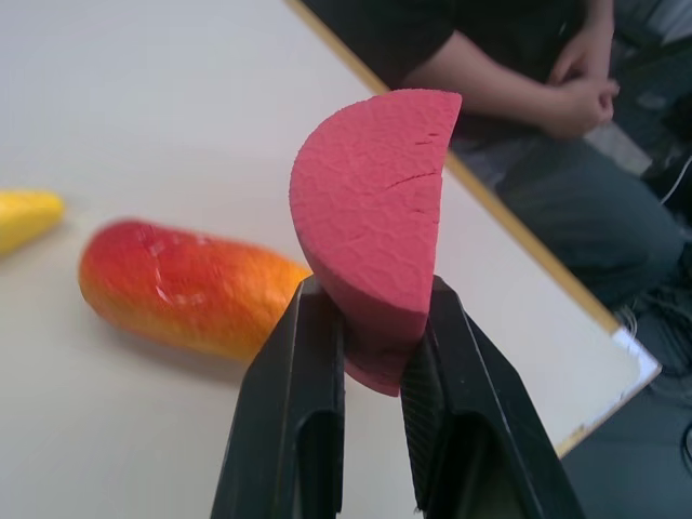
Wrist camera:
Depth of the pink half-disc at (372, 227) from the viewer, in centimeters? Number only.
6.7
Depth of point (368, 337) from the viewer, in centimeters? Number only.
7.1
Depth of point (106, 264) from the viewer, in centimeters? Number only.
17.8
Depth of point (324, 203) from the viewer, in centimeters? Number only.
7.1
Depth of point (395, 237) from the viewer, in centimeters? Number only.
6.6
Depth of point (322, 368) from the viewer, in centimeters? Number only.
6.1
